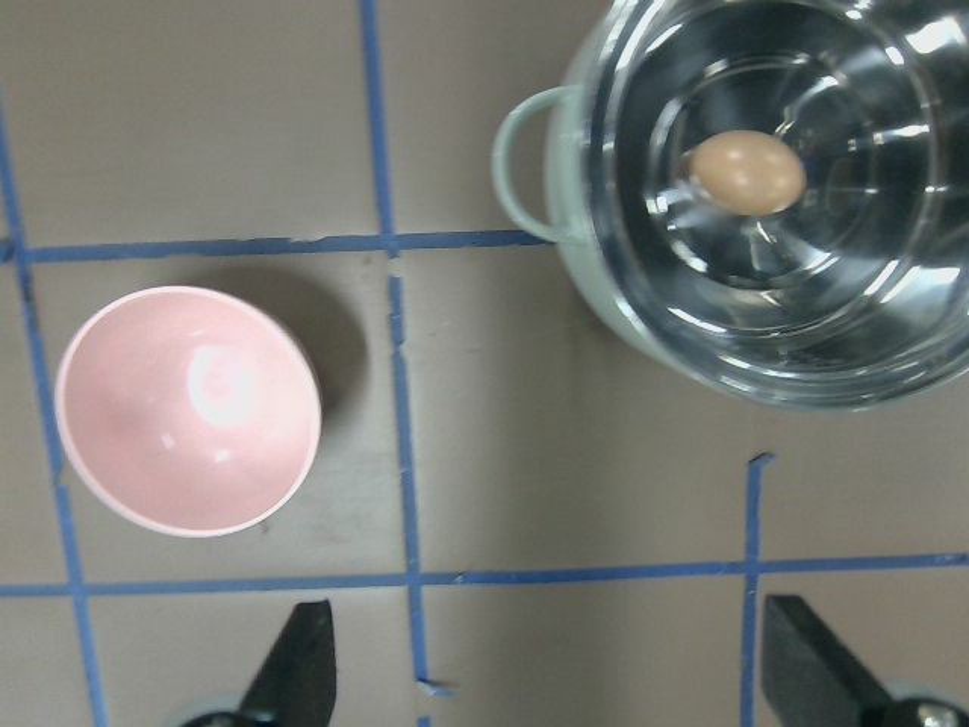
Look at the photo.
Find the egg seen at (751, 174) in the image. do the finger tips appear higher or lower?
lower
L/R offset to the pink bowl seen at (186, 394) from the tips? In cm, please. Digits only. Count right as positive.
-21.2
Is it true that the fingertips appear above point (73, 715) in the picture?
yes
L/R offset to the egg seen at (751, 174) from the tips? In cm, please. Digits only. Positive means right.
12.1
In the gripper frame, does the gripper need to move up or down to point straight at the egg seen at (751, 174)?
up
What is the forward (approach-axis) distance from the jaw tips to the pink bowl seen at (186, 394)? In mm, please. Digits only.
299
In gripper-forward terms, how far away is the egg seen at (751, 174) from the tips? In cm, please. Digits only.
21.7
